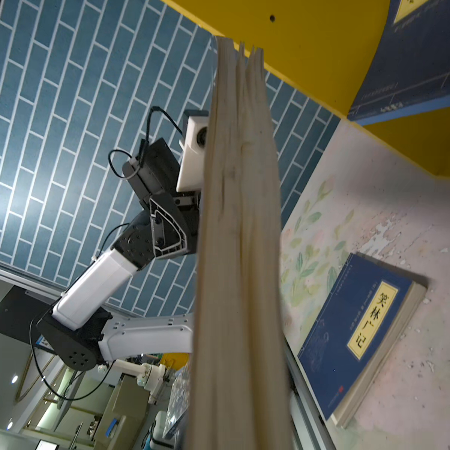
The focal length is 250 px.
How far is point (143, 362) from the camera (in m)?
1.300
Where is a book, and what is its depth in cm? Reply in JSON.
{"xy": [374, 299], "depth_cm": 32.5}
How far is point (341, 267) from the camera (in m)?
0.427
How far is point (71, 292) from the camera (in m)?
0.387
